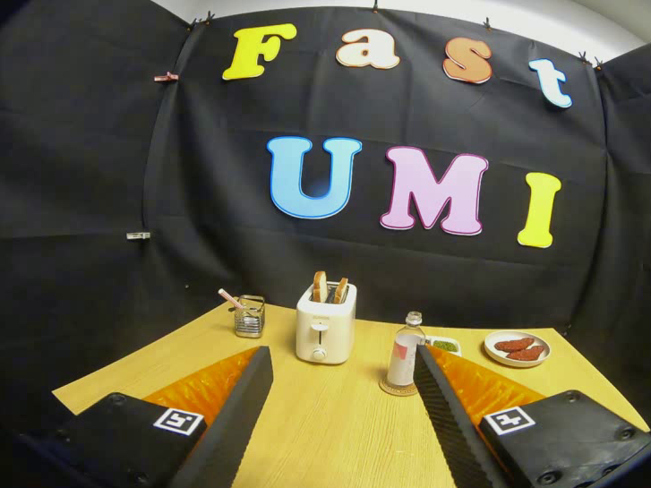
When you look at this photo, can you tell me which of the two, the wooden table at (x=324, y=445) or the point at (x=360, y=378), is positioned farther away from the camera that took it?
point at (x=360, y=378)
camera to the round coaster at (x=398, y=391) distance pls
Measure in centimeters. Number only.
48.9
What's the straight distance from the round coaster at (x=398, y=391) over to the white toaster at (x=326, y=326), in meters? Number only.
0.212
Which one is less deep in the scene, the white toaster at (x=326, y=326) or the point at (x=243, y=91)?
white toaster at (x=326, y=326)
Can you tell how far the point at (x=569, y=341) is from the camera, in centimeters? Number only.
86.6
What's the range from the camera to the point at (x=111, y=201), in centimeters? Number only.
78.8
